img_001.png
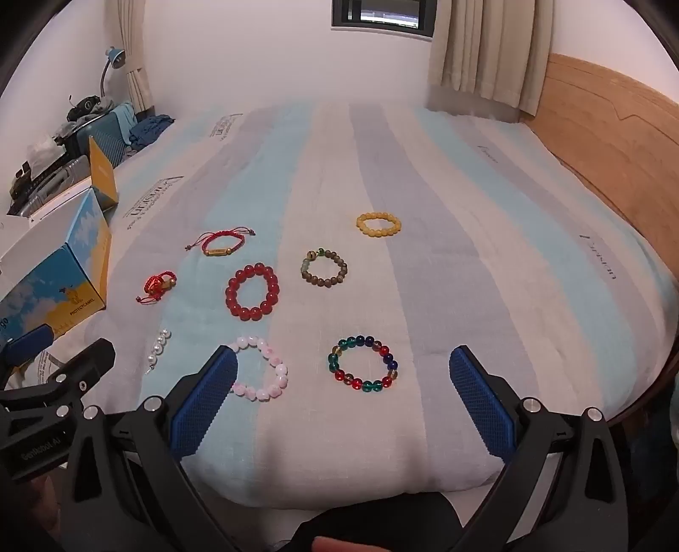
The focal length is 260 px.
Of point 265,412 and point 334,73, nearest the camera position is point 265,412.
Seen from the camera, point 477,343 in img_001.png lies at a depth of 25.9 cm.
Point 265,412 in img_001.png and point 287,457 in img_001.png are 4.6 cm apart.
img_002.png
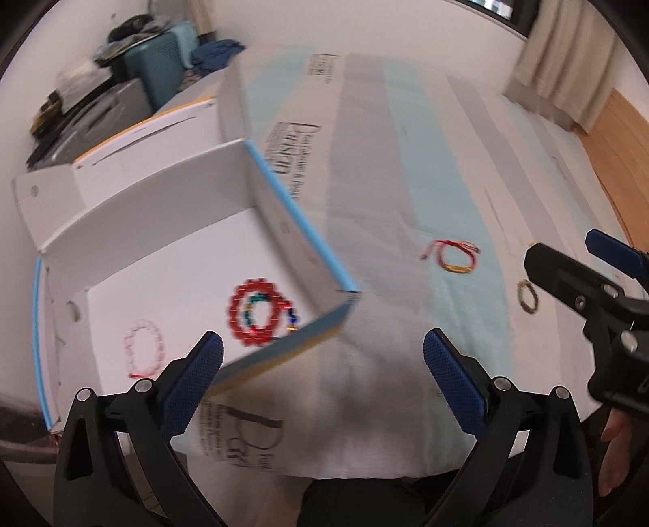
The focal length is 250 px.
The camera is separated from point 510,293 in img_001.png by 31.2 cm.
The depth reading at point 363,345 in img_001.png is 25.8 cm.
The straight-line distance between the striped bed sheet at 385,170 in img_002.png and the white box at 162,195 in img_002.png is 37.4 cm.
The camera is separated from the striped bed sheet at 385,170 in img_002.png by 43.2 cm.
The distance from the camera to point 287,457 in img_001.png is 17.7 cm.
